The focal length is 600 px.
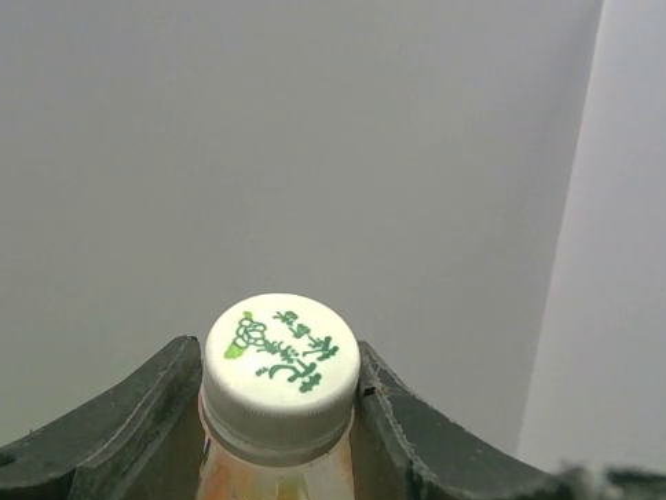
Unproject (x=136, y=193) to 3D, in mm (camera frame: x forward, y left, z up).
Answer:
(415, 139, 40)

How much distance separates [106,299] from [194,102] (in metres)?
0.156

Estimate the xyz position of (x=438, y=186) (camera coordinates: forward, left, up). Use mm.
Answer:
(615, -105, 63)

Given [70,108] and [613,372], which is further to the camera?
[613,372]

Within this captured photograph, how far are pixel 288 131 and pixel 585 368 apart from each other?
492 millimetres

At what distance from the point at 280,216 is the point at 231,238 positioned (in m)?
0.048

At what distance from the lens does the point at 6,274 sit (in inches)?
14.44

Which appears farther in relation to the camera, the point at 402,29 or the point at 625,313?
the point at 625,313

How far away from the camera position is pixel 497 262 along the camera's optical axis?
0.700 meters

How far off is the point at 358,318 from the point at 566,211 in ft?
1.184

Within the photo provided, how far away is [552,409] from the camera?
0.769 metres

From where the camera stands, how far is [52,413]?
39.4 cm

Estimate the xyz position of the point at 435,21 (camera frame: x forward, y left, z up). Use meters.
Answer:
(0.580, -0.095, 0.215)

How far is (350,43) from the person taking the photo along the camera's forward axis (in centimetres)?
51.8

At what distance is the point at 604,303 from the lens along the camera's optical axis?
734 millimetres

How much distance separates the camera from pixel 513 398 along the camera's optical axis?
2.535 ft

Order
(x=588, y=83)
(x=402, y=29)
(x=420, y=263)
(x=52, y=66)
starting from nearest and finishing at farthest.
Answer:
(x=52, y=66) < (x=402, y=29) < (x=420, y=263) < (x=588, y=83)

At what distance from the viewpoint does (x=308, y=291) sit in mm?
525

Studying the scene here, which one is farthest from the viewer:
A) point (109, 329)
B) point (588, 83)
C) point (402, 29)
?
point (588, 83)

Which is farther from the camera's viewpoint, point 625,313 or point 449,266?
point 625,313

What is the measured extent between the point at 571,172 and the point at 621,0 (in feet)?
0.683

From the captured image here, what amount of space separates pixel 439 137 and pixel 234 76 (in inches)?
9.31

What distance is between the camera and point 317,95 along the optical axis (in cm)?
50.2
